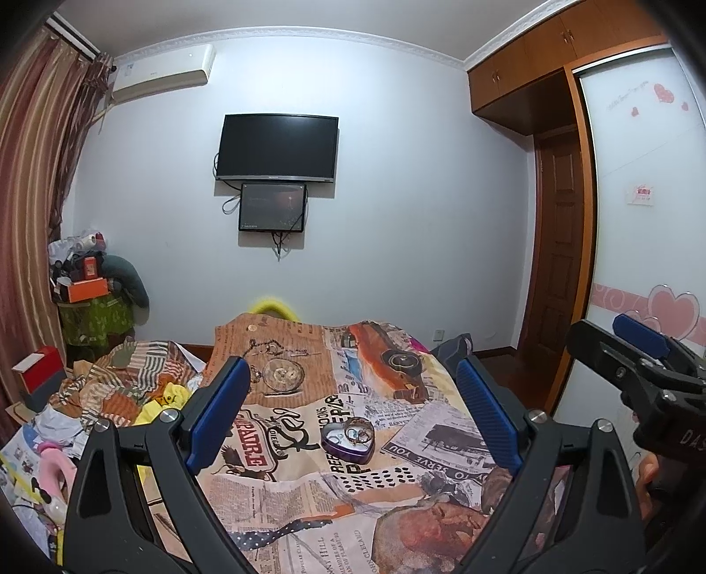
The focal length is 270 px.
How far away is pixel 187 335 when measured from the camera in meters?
1.56

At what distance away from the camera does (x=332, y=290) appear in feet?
5.65

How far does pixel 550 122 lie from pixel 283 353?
7.821 feet

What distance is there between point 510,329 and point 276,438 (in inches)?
90.84

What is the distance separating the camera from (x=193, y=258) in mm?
1488

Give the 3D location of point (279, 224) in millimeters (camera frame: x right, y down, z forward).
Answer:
(-431, -352, 1503)

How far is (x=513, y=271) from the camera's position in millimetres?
2025

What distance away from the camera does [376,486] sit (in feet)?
1.11

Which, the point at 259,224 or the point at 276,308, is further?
the point at 276,308

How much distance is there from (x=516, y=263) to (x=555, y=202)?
25.16 inches

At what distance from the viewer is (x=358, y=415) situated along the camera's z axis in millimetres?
530

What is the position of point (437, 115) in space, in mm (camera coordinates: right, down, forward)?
(612, -1246, 1643)

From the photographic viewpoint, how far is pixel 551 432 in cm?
6.4

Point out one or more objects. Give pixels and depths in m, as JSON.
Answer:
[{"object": "television", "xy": [279, 148], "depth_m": 1.416}, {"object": "heart-shaped tin", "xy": [347, 442], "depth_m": 0.429}, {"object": "newspaper-print cloth", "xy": [309, 499], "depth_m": 0.294}]

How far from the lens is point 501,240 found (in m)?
1.94

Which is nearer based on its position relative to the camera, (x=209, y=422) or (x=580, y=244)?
(x=209, y=422)

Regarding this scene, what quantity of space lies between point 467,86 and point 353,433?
2.43 metres

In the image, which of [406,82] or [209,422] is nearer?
[209,422]
